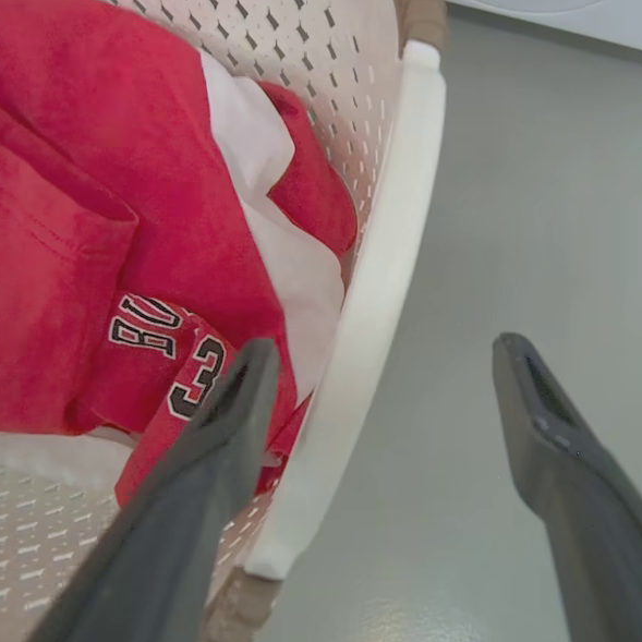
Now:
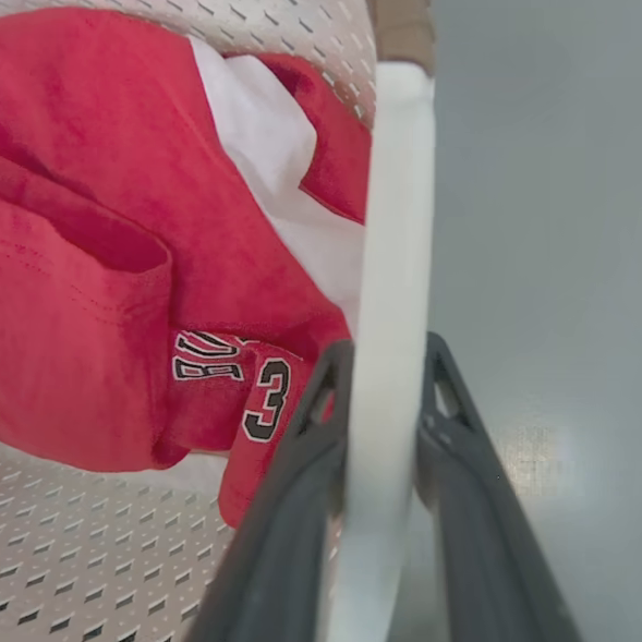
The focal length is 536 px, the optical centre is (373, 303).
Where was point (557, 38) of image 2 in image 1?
[468, 233]
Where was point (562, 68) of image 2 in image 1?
[470, 264]
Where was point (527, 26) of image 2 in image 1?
[438, 214]
